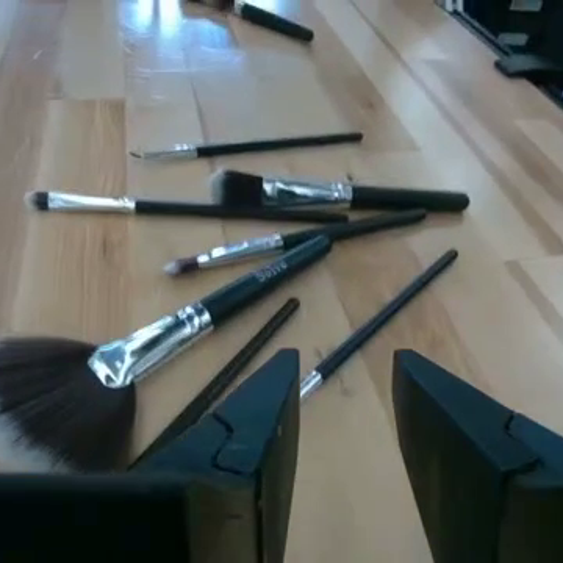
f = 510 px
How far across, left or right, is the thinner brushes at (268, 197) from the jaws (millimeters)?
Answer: left by 28
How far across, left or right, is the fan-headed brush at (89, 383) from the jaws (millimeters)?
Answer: left by 84
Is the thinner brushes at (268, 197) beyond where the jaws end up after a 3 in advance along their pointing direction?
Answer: Yep
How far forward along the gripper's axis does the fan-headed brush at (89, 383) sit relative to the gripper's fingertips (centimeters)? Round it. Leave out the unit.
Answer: 6
